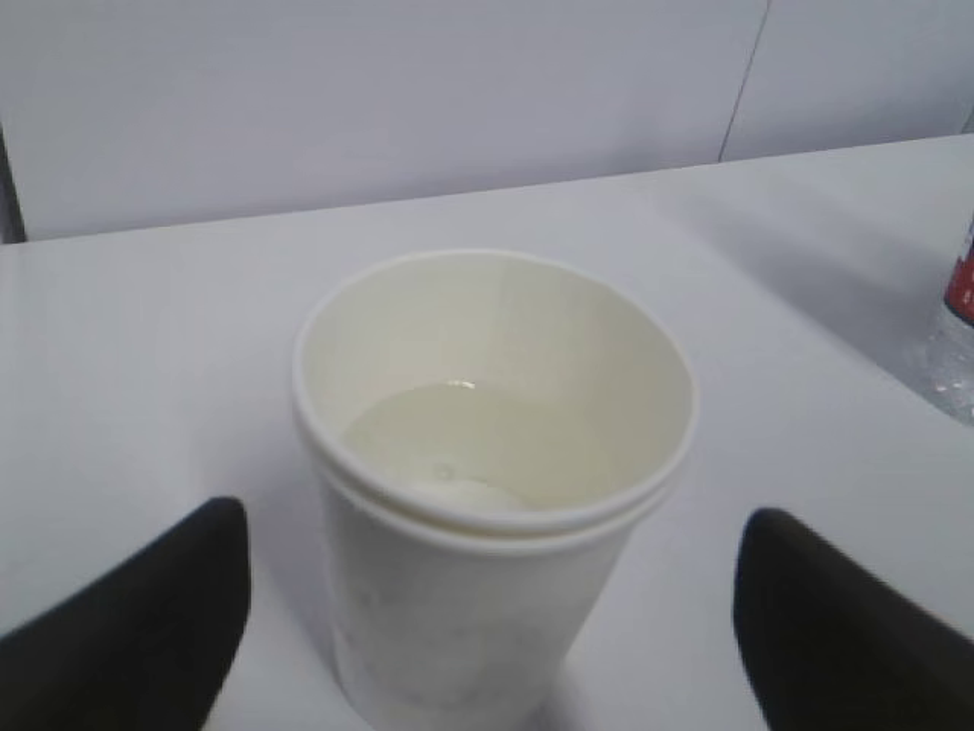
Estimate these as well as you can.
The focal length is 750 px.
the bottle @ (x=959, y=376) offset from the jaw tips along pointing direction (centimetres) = 16.0
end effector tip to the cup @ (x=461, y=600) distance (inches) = 0.5
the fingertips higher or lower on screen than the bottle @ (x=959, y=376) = lower
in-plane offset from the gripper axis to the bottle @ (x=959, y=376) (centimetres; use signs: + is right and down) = 17.4, 4.2
